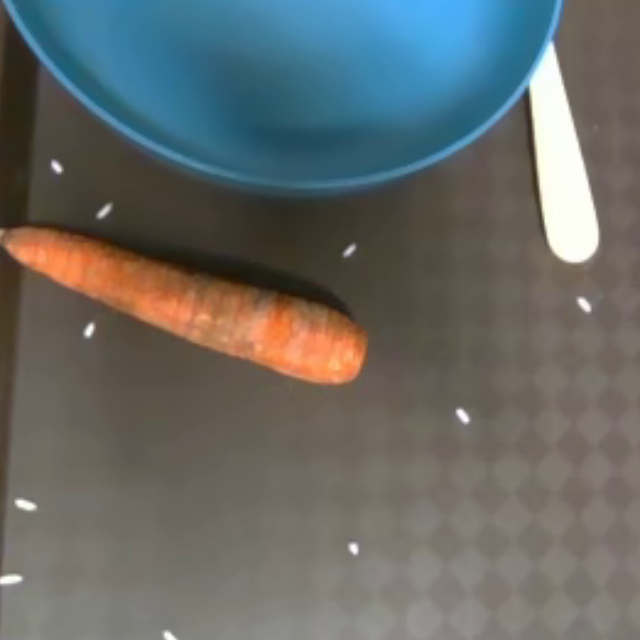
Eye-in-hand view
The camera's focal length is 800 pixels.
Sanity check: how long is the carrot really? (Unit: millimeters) 125mm end to end.
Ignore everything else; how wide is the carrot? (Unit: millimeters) roughly 21mm
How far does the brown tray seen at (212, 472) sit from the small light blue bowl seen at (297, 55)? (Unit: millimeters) Roughly 166mm.
